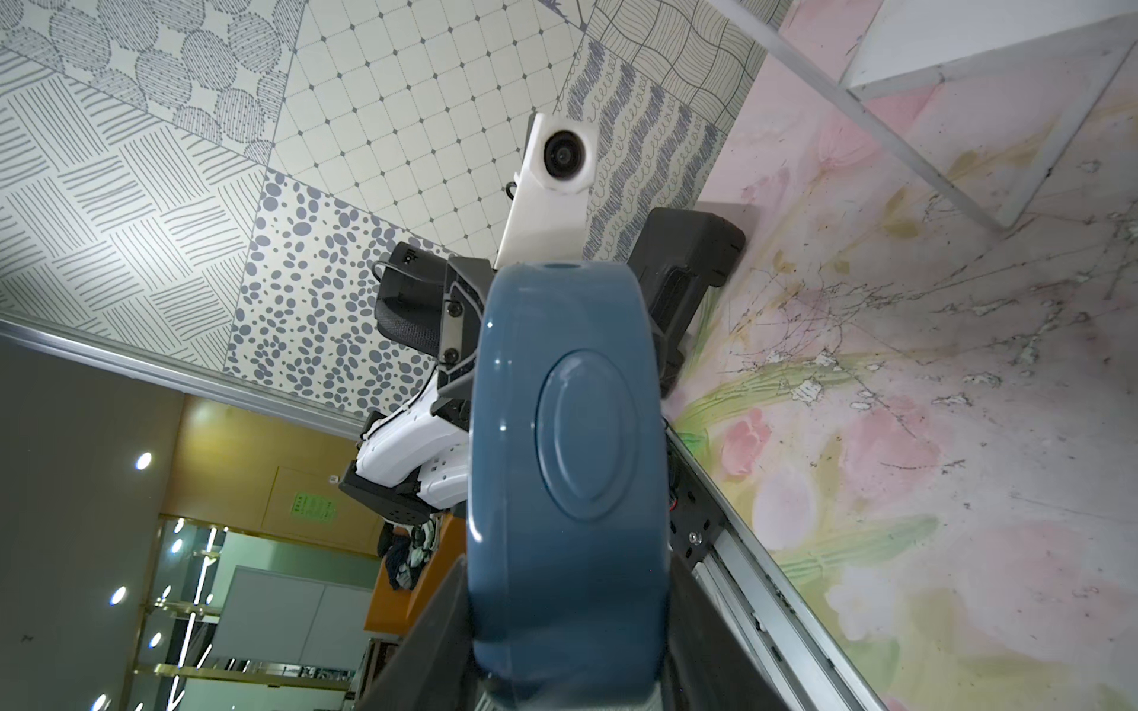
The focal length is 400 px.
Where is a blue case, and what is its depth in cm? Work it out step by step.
Position in the image: (566, 514)
Edges: (470, 484), (666, 484)
Size in pixels = 666 - 470 = 196 px
Physical size ≈ 3.7 cm
Depth = focal length · physical size / size in pixels = 400 · 3.7 / 196 = 7.6 cm
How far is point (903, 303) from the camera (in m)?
0.305
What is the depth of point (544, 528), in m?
0.073
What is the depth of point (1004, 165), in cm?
27.3
